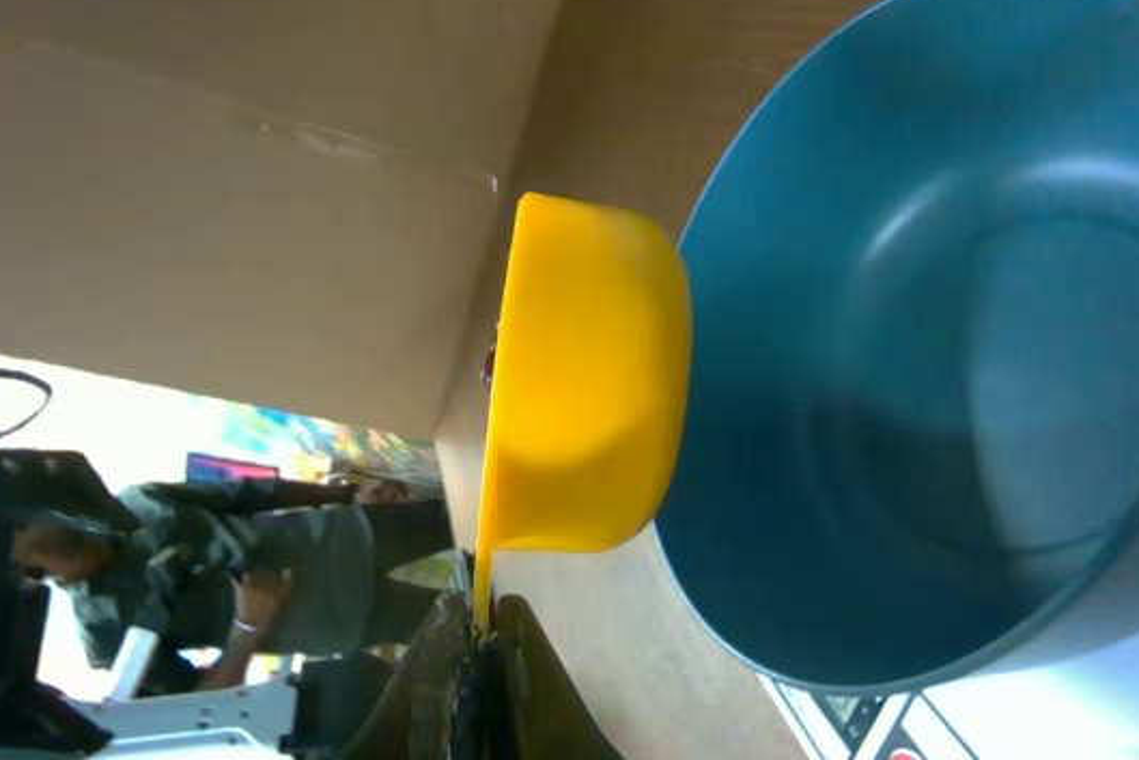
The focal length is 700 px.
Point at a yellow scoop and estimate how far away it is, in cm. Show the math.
Location: (591, 373)
Edge pixels: (491, 411), (680, 432)
Size in pixels = sqrt((680 - 491)^2 + (432 - 411)^2) = 190 px
True size: about 3.0 cm
Depth = focal length * true size / size in pixels = 700 * 3.0 / 190 = 11.1 cm
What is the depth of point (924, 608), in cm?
18.2
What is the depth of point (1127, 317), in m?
0.16
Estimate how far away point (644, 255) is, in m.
0.11
